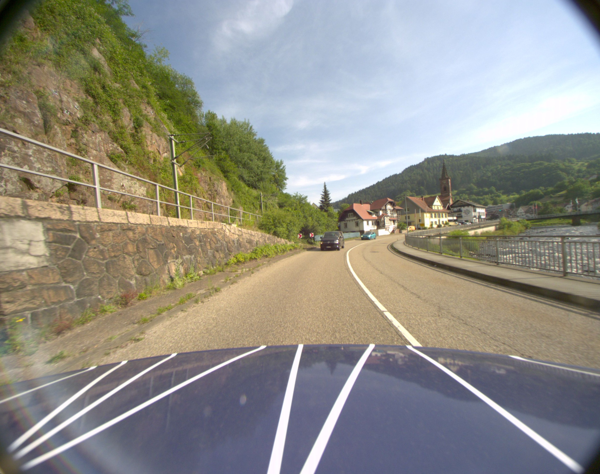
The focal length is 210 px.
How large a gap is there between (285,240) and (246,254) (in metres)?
8.47

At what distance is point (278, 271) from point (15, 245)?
791 cm

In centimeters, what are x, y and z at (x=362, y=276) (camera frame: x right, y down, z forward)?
(254, 154, 869)

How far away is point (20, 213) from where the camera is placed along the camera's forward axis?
10.6 ft

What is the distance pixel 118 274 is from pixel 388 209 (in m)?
65.9

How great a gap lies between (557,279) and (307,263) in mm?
9657

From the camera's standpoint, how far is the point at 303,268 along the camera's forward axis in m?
11.1

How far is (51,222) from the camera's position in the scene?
3.63 metres

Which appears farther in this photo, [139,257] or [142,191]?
[142,191]

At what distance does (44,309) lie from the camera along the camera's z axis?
3.27m

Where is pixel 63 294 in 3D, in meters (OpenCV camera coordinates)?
(-4.03, 0.94, 3.57)

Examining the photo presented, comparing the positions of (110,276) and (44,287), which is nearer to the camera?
(44,287)

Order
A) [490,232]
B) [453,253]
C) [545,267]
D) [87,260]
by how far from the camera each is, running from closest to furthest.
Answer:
[87,260] < [545,267] < [453,253] < [490,232]

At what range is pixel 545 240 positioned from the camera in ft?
21.3

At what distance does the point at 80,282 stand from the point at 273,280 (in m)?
5.25

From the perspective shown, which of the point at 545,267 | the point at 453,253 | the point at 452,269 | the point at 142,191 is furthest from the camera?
the point at 142,191

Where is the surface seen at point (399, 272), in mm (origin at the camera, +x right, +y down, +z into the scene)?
(4525, 1503, 9726)

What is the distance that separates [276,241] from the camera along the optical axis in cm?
1845

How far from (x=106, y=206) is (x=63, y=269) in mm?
11212

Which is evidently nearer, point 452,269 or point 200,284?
point 200,284

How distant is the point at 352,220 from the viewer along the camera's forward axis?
60.7m

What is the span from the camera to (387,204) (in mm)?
62401

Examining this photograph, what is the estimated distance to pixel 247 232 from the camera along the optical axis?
13.5m
